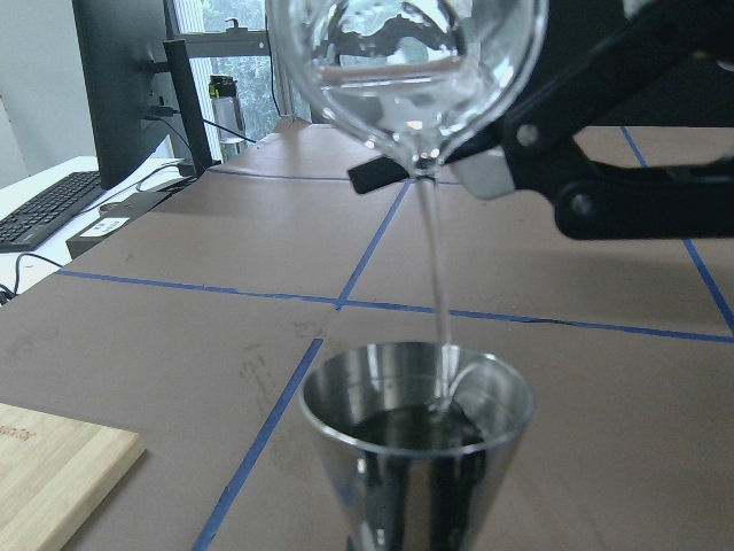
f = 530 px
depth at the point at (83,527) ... 14.3 in
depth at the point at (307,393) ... 9.4 in
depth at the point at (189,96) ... 42.3 in
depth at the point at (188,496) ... 15.1 in
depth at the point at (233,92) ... 51.2 in
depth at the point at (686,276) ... 23.9 in
